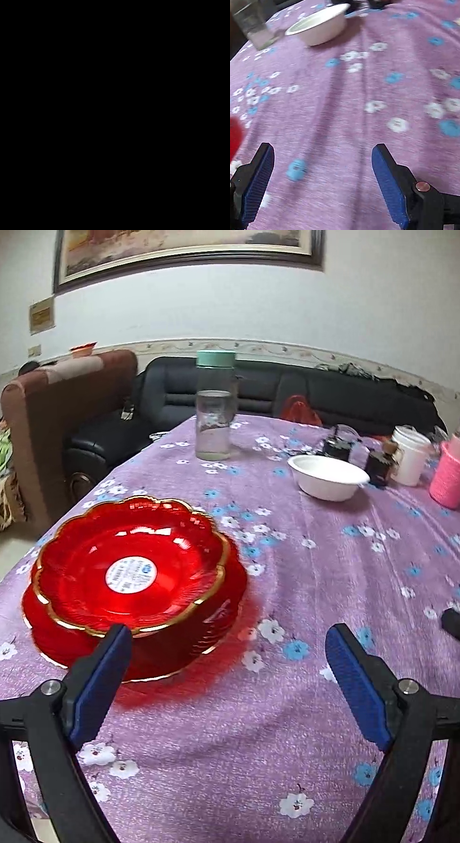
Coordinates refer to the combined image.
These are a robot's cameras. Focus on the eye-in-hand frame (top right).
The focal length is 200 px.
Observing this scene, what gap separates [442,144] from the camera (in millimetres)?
161

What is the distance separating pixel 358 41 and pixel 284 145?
206 mm

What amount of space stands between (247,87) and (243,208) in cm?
35.0

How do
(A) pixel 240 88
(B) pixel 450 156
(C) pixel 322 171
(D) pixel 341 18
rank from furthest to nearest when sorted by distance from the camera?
(A) pixel 240 88, (D) pixel 341 18, (C) pixel 322 171, (B) pixel 450 156

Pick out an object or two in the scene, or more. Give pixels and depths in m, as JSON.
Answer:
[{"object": "white bowl", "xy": [319, 28], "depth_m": 0.307}]

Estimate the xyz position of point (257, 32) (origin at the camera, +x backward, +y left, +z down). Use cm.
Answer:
(-45.2, 22.8, -21.4)

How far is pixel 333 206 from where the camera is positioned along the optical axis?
16.1cm

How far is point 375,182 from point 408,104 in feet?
0.292

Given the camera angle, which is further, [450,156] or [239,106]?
[239,106]

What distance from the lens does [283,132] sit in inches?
9.56

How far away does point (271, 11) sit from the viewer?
144.8cm

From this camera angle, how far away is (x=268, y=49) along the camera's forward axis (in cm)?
46.3

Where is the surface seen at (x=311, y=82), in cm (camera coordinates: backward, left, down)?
(-29.1, 4.9, -4.8)

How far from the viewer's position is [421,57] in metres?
0.238

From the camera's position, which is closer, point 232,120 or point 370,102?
point 370,102

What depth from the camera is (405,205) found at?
7.3 cm

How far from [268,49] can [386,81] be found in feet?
1.147

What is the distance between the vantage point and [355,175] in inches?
6.89
